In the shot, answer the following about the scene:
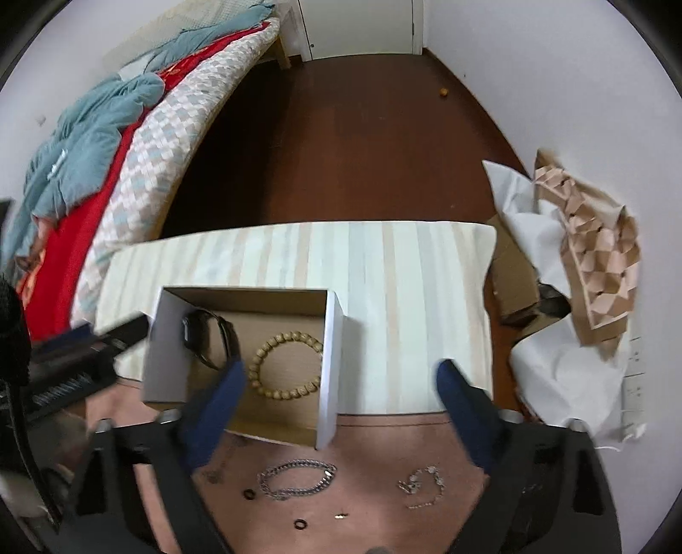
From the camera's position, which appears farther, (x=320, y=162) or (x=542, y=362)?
(x=320, y=162)

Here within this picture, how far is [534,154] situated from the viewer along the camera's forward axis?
64.7cm

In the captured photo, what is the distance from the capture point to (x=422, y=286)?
258 millimetres

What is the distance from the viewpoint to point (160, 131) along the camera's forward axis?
17.53 inches

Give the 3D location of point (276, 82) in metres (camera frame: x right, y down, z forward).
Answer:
(-0.414, -1.381, 1.312)

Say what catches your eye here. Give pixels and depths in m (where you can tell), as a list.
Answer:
- white cardboard box (333, 353): 0.186 m
- black wristband (209, 336): 0.262 m
- silver chain bracelet (298, 477)
- thinner chain (416, 484)
- striped cloth (405, 272): 0.265 m
- pink cloth (383, 447): 0.207 m

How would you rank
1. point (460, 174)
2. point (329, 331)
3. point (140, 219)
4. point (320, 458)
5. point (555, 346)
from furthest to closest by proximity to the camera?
point (460, 174), point (555, 346), point (140, 219), point (320, 458), point (329, 331)

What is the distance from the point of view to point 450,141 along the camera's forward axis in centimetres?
91.7

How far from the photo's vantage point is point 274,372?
242mm

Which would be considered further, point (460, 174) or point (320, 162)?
point (320, 162)

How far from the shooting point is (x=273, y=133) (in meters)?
1.053

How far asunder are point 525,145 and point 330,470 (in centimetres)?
111.0

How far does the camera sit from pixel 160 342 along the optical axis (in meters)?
0.210

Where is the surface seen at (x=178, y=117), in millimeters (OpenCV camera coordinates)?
(-414, -445, 475)

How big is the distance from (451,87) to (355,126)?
757mm

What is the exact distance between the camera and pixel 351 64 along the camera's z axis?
51.70 inches

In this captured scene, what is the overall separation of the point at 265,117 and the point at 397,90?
73.5 cm

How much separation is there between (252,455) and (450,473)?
0.195 meters
